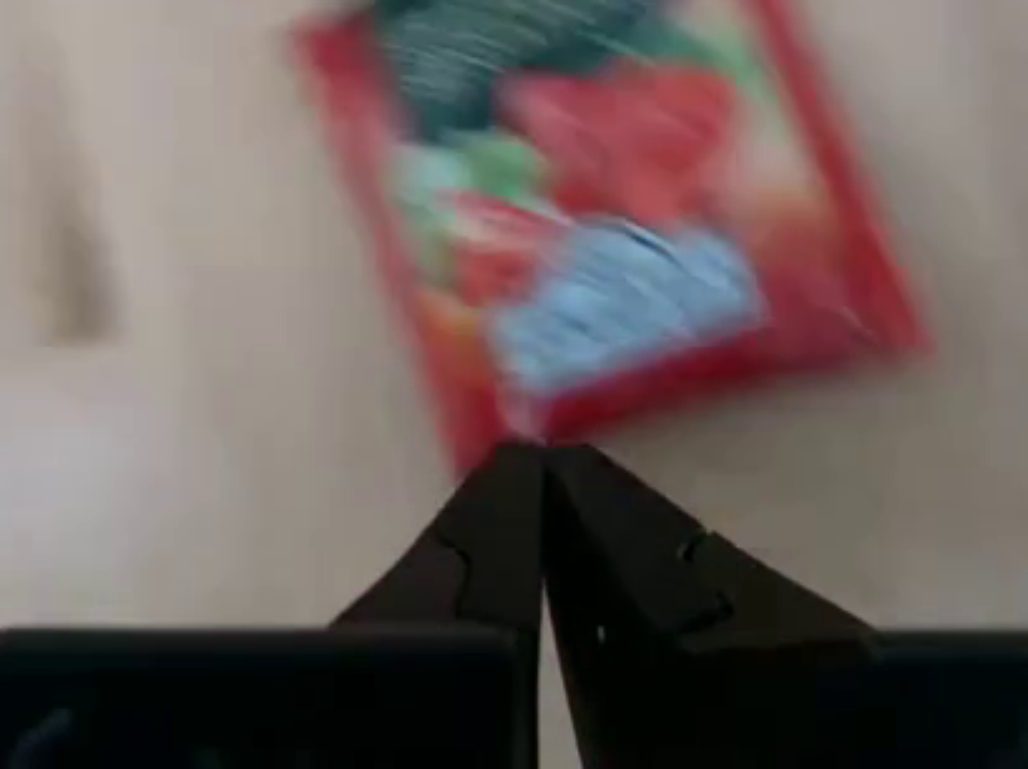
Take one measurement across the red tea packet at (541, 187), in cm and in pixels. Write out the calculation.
Actual size ≈ 6.6 cm
Edge pixels: (379, 250), (817, 81)
Apparent size = √((817 - 379)² + (250 - 81)²) = 469 px
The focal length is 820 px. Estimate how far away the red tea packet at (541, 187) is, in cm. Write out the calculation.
Distance = focal length × actual size / apparent size = 820 × 6.6 / 469 = 11.5 cm
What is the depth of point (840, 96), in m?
0.10
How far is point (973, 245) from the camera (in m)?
0.10
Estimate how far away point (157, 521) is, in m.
0.16
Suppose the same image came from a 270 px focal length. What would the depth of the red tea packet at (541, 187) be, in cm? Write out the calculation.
Distance = focal length × actual size / apparent size = 270 × 6.6 / 469 = 3.8 cm
